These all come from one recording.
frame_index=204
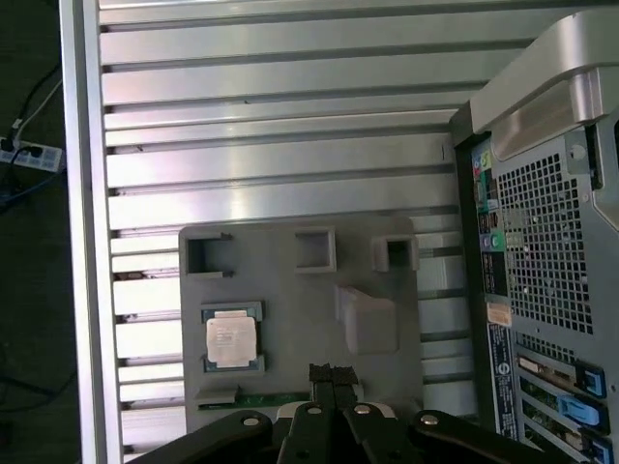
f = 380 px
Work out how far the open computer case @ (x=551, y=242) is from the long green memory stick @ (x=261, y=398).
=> about 26.2 centimetres
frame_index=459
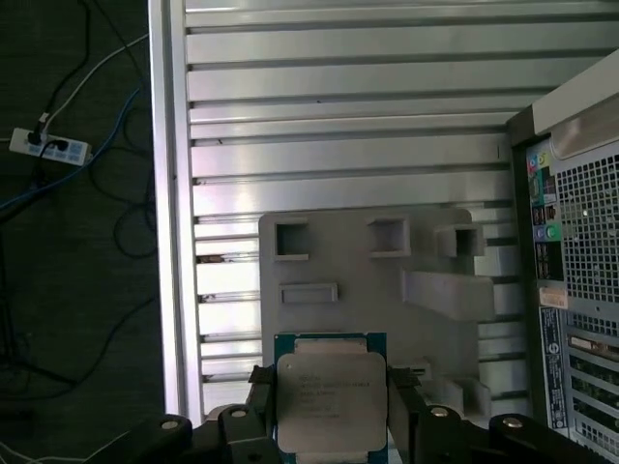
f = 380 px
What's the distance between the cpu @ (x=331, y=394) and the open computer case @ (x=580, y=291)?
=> about 28.8 centimetres
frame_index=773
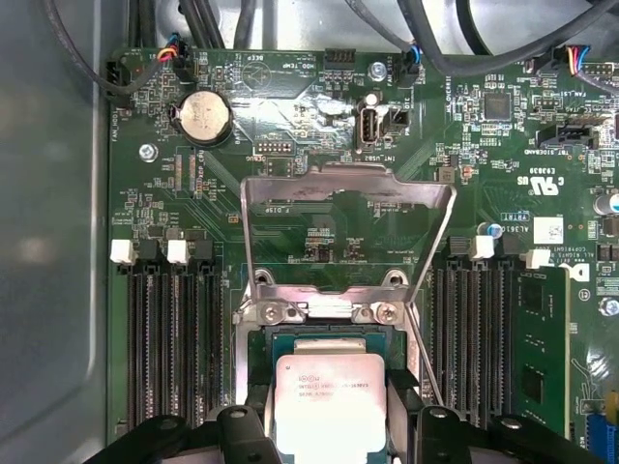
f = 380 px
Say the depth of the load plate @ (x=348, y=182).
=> about 16.0 centimetres
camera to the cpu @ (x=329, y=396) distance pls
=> about 14.4 centimetres
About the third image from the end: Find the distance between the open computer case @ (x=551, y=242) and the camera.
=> about 24.9 centimetres
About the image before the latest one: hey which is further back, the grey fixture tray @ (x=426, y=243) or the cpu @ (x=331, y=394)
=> the grey fixture tray
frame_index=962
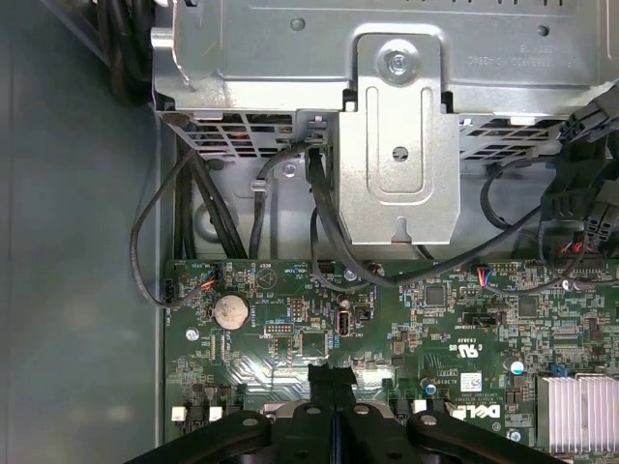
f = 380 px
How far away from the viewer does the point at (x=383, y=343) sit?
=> about 23.3 centimetres
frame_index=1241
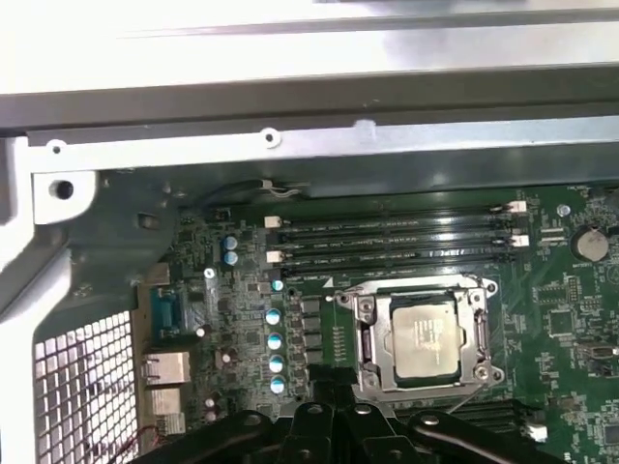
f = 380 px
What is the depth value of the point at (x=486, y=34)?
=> about 27.1 centimetres
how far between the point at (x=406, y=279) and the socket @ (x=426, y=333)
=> about 3.5 centimetres
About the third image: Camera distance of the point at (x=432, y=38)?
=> about 13.1 centimetres
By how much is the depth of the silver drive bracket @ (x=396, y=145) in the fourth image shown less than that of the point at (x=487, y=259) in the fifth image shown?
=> 9.3 centimetres
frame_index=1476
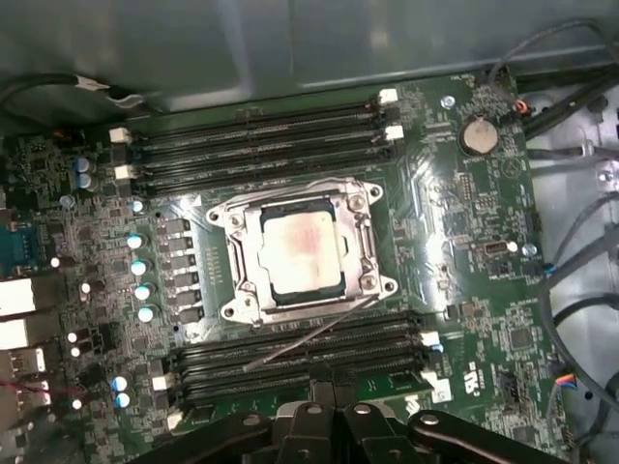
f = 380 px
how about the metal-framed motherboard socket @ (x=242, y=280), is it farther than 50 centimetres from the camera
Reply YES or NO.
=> NO
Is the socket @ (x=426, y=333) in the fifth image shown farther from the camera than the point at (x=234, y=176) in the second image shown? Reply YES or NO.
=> NO
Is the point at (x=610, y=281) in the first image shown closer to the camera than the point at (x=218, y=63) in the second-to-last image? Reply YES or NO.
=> YES
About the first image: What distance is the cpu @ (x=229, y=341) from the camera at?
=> about 33.4 centimetres
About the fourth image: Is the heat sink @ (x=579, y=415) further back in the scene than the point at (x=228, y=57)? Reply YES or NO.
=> YES
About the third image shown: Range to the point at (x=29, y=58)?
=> about 11.4 centimetres
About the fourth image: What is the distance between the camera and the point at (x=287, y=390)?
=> about 23.0 centimetres
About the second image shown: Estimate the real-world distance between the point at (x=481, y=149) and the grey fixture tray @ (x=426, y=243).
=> about 11.8 centimetres
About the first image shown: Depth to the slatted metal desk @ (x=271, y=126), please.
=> about 36.6 centimetres
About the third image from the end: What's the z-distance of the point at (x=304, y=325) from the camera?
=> about 23.1 centimetres
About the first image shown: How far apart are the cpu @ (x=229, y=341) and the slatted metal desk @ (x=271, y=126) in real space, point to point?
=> about 20.3 centimetres
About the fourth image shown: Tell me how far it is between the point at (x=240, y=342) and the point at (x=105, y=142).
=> about 13.2 centimetres
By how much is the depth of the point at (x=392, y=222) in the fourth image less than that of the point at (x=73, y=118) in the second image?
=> 105.8 centimetres
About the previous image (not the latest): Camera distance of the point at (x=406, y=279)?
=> about 24.2 centimetres
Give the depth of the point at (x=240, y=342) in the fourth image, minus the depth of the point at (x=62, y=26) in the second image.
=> -99.6 centimetres
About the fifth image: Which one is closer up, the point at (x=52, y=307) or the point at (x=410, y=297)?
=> the point at (x=52, y=307)
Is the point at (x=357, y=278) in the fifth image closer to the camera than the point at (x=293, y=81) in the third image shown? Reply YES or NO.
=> NO
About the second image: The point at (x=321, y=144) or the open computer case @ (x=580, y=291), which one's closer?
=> the open computer case @ (x=580, y=291)
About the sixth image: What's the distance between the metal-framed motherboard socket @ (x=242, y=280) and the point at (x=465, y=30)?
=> about 17.3 centimetres
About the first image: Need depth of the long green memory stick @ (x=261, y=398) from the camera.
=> about 34.0 centimetres
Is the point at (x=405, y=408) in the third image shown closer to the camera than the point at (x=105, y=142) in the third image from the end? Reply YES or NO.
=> YES
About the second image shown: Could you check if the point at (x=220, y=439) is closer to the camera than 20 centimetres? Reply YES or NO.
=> YES
